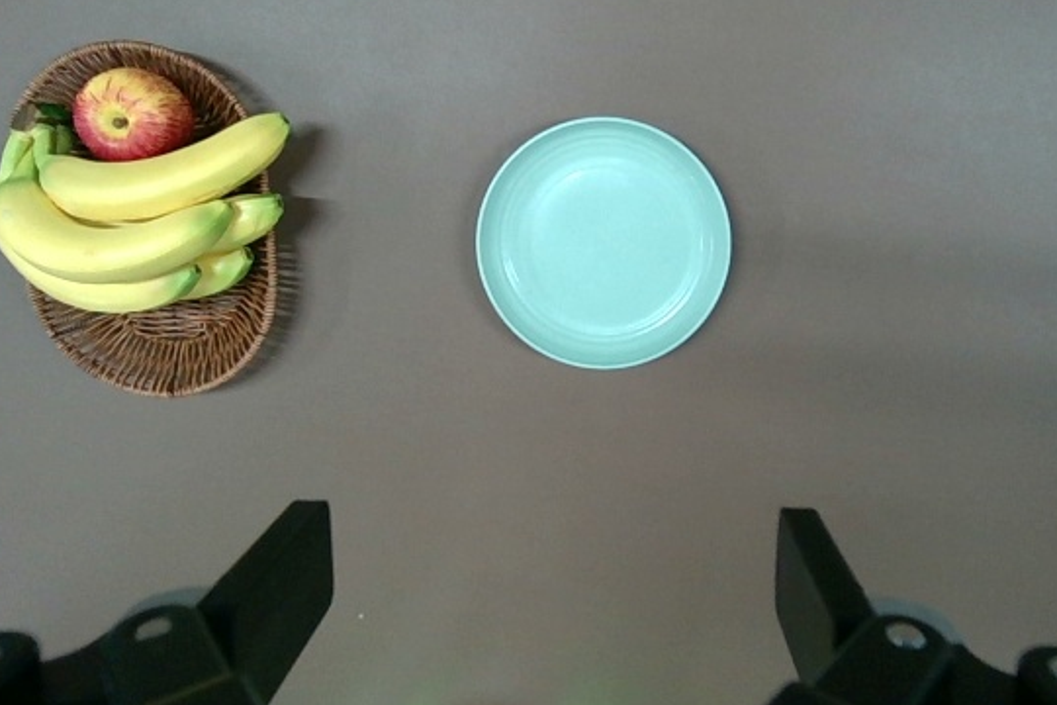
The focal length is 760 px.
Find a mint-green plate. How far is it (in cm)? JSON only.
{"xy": [603, 235], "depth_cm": 60.9}
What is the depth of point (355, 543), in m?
0.668
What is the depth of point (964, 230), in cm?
60.9
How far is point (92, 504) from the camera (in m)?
0.667
